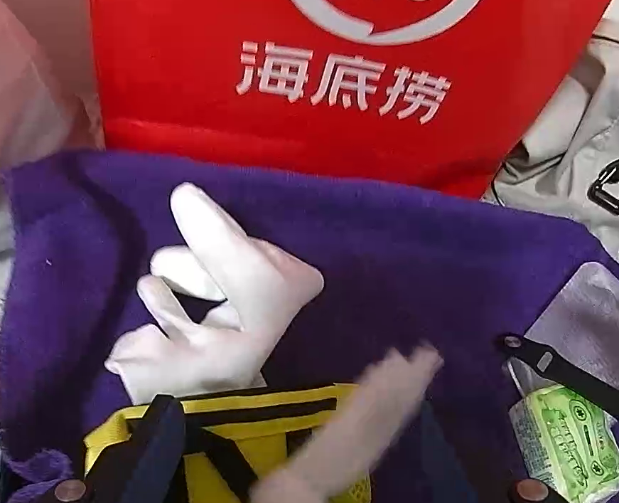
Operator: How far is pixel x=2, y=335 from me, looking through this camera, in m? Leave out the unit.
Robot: 0.134
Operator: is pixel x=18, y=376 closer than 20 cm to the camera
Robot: yes
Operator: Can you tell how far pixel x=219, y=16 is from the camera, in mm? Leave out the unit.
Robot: 154
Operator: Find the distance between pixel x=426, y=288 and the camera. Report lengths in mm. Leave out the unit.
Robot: 238
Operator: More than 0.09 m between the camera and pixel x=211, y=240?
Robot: yes
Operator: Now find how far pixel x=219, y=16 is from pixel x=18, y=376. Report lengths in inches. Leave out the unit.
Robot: 6.1
